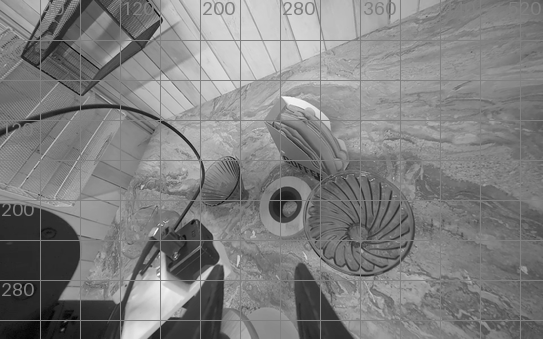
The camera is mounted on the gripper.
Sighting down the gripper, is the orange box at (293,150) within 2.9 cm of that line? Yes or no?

no

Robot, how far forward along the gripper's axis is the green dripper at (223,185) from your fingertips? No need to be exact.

about 28 cm

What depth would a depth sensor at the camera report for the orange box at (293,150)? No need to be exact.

about 30 cm

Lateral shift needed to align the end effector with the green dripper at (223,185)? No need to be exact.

7 cm left

